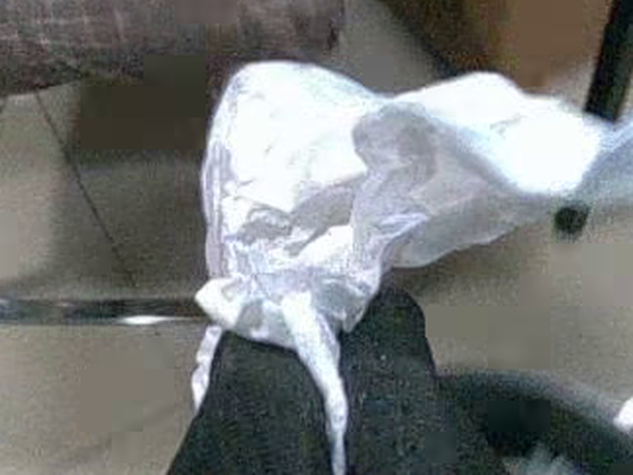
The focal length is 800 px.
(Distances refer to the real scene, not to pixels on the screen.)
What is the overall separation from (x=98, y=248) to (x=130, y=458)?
0.745 feet

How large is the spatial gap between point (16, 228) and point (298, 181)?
2.624 feet

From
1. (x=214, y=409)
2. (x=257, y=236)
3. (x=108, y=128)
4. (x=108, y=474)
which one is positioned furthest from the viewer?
(x=108, y=128)

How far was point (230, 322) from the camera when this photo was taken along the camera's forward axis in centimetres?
7.9

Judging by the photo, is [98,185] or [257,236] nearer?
[257,236]

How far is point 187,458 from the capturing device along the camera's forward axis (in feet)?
0.220

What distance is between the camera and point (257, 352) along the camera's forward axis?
0.076 metres

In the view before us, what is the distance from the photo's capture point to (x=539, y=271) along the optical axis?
0.766 metres

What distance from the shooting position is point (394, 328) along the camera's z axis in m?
0.080

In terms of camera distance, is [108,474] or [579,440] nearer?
[579,440]

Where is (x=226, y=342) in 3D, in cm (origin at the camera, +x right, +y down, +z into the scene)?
(-0.9, 1.0, 7.8)

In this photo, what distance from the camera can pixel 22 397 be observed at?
2.398 feet

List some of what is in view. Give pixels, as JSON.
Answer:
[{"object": "crumpled white tissue", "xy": [365, 187]}]

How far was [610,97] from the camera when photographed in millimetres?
644

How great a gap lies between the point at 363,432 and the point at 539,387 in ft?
1.392

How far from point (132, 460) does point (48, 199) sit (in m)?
0.308

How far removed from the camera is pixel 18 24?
1.420 feet

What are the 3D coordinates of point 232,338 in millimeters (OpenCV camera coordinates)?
(-8, 10, 79)
